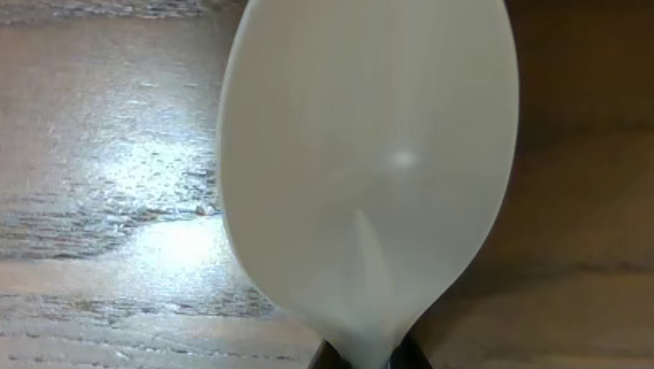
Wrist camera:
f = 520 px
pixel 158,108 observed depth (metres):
0.074
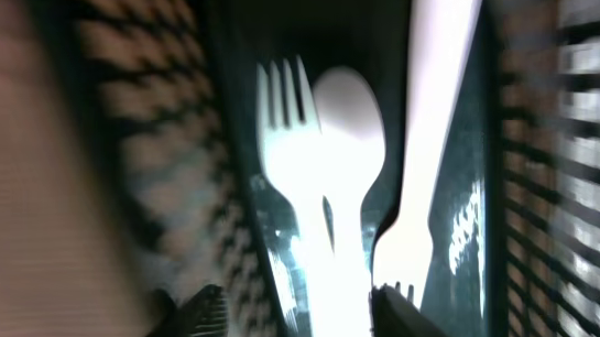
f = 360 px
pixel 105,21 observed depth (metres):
0.149
